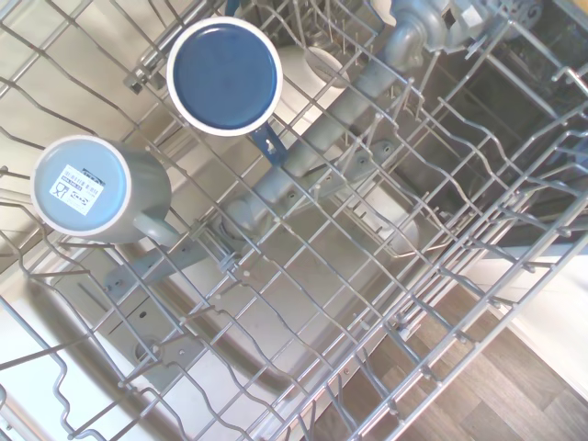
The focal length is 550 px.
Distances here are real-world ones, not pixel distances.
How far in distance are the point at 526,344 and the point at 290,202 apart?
0.741 m

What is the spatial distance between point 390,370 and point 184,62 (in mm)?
874

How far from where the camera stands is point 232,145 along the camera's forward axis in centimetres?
86.8

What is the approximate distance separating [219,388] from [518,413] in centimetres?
67.3

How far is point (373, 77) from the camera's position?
483mm

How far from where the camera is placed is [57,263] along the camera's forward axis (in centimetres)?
72.9

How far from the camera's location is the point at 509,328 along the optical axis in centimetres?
103.5

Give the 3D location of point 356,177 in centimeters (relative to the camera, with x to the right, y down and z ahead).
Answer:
(4.8, -4.1, 48.9)

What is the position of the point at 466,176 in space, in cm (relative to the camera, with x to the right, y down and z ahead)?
(26.0, -7.4, 87.5)

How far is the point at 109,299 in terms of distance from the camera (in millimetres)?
497

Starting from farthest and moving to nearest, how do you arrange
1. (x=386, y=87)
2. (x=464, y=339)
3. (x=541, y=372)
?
(x=541, y=372), (x=386, y=87), (x=464, y=339)

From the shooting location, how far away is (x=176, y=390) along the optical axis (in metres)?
0.719

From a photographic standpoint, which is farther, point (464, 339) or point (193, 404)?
point (193, 404)

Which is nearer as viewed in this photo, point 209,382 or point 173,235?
point 173,235

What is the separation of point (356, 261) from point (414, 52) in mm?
393

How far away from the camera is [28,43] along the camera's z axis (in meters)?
0.401

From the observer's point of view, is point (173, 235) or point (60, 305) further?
point (60, 305)

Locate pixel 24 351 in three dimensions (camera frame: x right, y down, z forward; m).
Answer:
(-0.348, 0.160, 0.696)

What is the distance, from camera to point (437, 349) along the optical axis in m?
0.359

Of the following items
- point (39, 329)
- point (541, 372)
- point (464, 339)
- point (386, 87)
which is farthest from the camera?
point (541, 372)

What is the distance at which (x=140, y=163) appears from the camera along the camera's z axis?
0.428m

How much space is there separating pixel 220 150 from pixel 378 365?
0.560 meters

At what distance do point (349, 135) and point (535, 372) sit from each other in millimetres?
836
